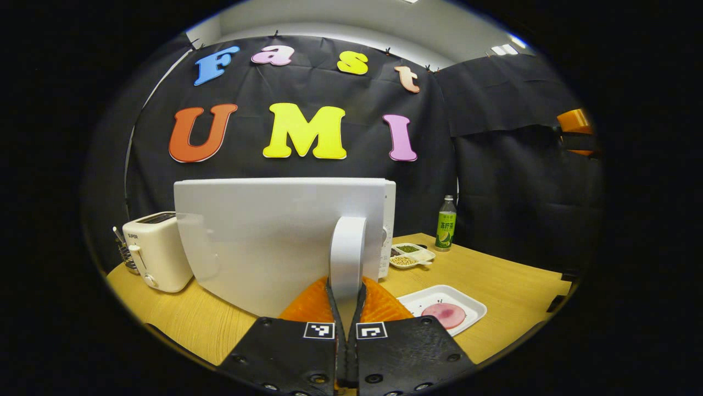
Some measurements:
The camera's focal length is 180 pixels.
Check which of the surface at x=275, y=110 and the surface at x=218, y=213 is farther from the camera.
the surface at x=275, y=110
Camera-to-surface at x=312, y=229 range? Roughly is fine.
12 centimetres
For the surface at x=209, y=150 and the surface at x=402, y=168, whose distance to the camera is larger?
the surface at x=402, y=168
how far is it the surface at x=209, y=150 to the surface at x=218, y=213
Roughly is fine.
59 centimetres
